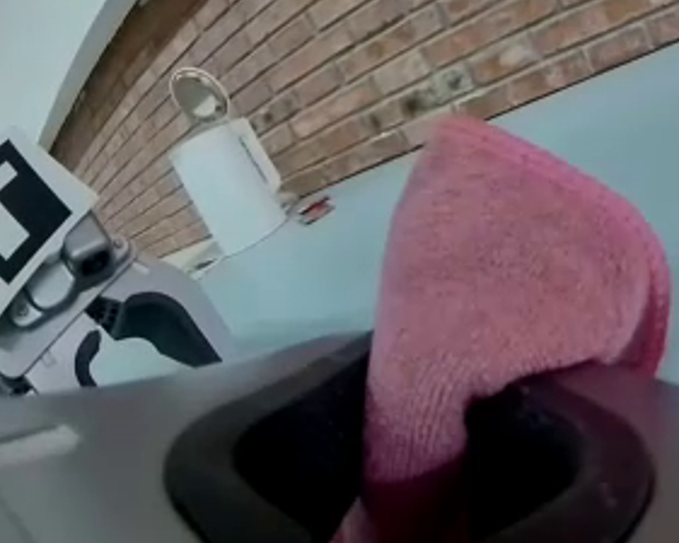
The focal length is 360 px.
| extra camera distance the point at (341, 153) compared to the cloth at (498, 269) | 64 centimeters |
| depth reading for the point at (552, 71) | 44 centimeters |
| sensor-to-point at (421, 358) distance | 8 centimeters |
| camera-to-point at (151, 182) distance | 117 centimeters |
